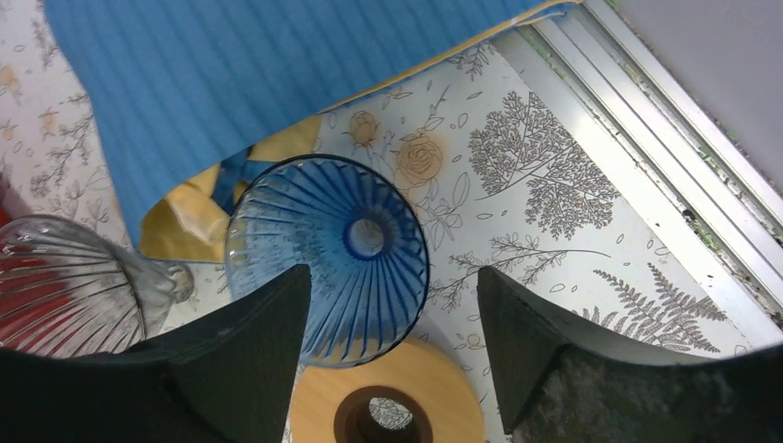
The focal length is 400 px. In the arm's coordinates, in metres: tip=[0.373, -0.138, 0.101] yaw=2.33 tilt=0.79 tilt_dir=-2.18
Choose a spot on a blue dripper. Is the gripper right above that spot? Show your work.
Blue dripper: at (328, 259)
Where the gripper would land: (427, 240)
Gap right in the picture ≈ -0.060 m
Gap up in the picture ≈ -0.013 m
Picture right, in the arm's axes = (cos(yaw), sin(yaw)) = (cos(2.33), sin(2.33)) = (-0.688, 0.725)
Picture up, in the arm's axes = (-sin(yaw), cos(yaw)) = (-0.725, -0.688)
Move = gap right · picture right + gap up · picture up = -0.060 · (-0.688, 0.725) + (-0.013) · (-0.725, -0.688) = (0.051, -0.035) m
New position = tip + move = (0.373, -0.138) + (0.051, -0.035) = (0.424, -0.173) m
Length of the move = √(0.051² + (-0.035)²) = 0.062 m
Lined up (within 0.02 m)? 0.062 ≥ 0.02, so no
